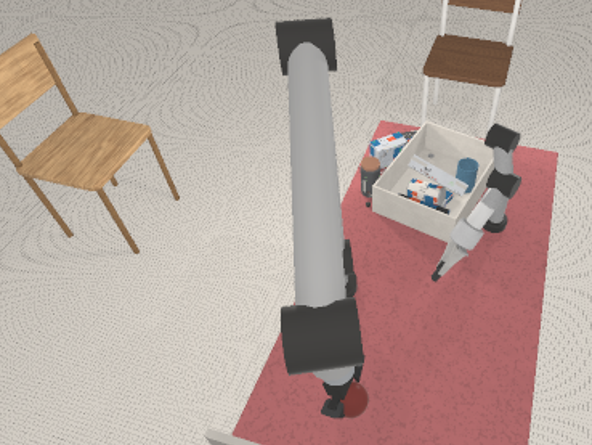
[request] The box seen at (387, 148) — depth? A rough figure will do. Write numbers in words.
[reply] one hundred eighty centimetres
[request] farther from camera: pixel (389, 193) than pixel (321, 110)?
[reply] yes
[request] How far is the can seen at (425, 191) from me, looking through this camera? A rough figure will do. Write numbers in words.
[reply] one hundred sixty-two centimetres
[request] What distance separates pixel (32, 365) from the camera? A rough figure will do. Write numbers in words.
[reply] two hundred twenty-four centimetres
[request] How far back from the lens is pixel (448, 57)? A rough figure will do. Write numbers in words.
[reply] two hundred sixty-six centimetres
